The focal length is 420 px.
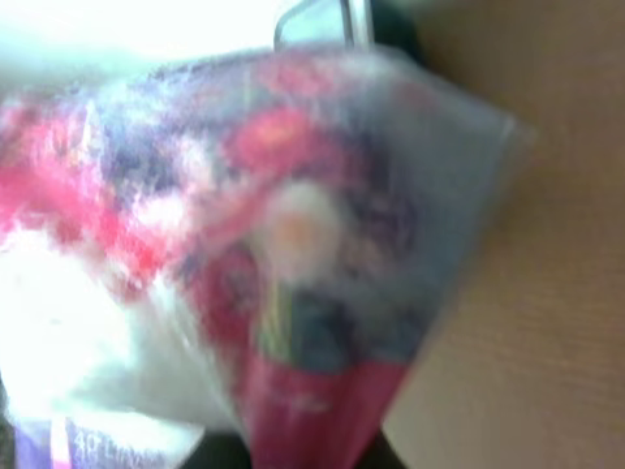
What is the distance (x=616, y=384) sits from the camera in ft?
0.649

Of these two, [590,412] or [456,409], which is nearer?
[590,412]

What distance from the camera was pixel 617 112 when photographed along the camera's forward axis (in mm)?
218

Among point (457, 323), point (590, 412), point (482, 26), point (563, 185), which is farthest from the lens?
point (482, 26)

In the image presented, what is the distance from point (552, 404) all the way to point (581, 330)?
0.129 feet

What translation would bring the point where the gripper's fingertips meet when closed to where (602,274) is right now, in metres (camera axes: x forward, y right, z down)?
(0.115, 0.145, -0.015)

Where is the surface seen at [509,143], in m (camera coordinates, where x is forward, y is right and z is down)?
(0.255, 0.116, -0.053)

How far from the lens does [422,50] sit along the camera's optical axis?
31.6 cm

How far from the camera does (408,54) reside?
0.305 m

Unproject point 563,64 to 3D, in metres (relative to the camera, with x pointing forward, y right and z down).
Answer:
(0.241, 0.139, -0.095)

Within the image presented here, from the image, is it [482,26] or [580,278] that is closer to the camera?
[580,278]

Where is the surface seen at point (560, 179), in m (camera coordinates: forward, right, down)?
(0.231, 0.132, -0.030)

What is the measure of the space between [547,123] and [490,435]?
6.86 inches

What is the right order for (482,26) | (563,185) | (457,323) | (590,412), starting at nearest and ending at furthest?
(590,412), (563,185), (457,323), (482,26)

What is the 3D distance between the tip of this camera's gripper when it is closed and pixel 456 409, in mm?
188

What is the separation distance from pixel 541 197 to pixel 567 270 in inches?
1.65

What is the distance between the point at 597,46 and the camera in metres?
0.231

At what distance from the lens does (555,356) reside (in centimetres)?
21.7

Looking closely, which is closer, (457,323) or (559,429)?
(559,429)

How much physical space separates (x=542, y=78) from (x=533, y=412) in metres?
0.183

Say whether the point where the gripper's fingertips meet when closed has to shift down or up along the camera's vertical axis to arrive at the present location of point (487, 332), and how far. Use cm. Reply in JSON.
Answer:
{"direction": "down", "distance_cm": 2.1}

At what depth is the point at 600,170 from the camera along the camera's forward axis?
0.218 metres

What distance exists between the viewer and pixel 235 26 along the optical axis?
1.302 feet

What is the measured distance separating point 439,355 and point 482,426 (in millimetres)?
44

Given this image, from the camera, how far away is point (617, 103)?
219 mm
